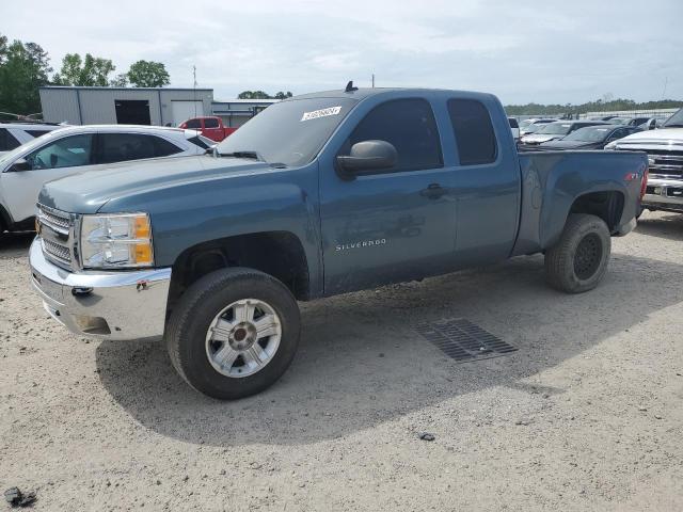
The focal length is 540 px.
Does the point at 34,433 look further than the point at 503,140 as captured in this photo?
No

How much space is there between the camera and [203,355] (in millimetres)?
3266

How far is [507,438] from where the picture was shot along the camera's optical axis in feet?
10.0

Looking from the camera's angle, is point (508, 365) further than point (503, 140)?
No

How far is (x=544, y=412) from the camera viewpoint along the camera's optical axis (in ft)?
10.9

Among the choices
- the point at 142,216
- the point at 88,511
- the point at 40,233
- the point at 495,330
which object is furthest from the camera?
the point at 495,330

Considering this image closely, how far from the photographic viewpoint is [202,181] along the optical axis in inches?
132

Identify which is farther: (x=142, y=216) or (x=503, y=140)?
(x=503, y=140)

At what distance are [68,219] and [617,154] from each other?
5058 mm

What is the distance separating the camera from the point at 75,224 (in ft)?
10.3

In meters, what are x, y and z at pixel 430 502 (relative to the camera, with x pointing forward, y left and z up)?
(2.55, -0.42, -1.16)

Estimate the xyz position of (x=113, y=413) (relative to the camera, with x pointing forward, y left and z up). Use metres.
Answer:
(3.35, 1.40, -0.97)

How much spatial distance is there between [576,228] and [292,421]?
11.6ft

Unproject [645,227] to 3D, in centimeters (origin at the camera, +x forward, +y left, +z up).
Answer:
(905, -506, 47)

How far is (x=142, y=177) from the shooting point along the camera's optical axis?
3.45 metres

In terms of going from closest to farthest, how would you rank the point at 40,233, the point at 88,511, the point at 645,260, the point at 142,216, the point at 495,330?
the point at 88,511, the point at 142,216, the point at 40,233, the point at 495,330, the point at 645,260

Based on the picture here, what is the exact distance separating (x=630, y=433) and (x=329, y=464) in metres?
1.73

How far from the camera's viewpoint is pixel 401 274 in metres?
4.20

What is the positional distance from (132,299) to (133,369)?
1084mm

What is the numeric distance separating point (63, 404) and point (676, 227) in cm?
936

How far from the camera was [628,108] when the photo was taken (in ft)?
246

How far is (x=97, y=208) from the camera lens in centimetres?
308

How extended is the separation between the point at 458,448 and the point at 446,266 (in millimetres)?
1789
